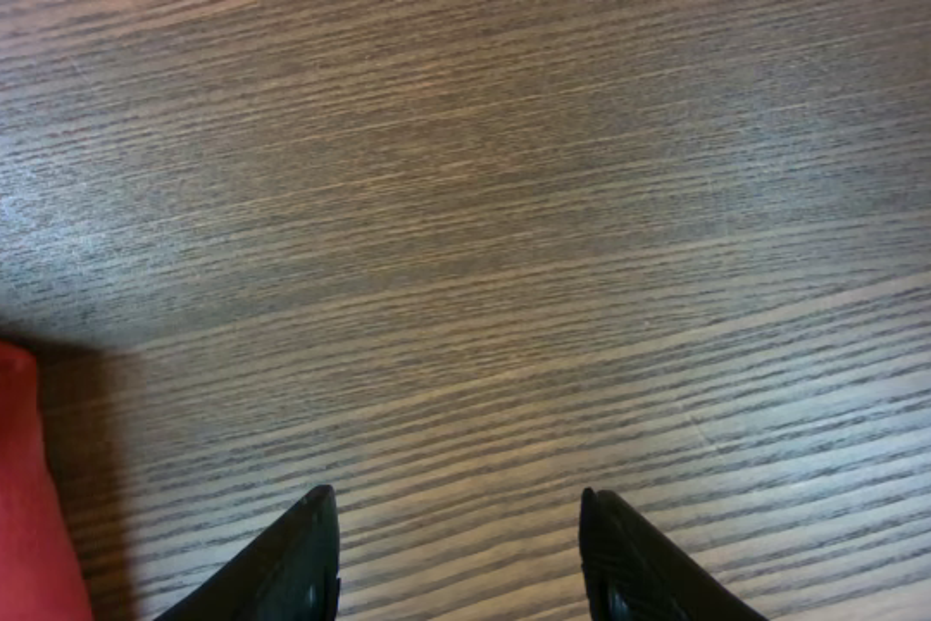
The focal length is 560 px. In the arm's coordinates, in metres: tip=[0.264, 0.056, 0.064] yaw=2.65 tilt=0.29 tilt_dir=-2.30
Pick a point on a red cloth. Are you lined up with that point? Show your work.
Red cloth: at (0, 554)
Going straight down, the gripper lands at: (455, 388)
Error right in the image ≈ -0.115 m
Error up in the image ≈ -0.032 m
Image right, in the arm's axes = (cos(yaw), sin(yaw)) = (cos(2.65), sin(2.65)) = (-0.882, 0.472)
Image up, in the arm's axes = (-sin(yaw), cos(yaw)) = (-0.472, -0.882)
Move = error right × image right + error up × image up = -0.115 × (-0.882, 0.472) + (-0.032) × (-0.472, -0.882) = (0.117, -0.026) m
New position = tip + move = (0.264, 0.056) + (0.117, -0.026) = (0.381, 0.030) m
Length of the move = √(0.117² + (-0.026)²) = 0.120 m
Lined up (within 0.02 m)? 0.120 ≥ 0.02, so no
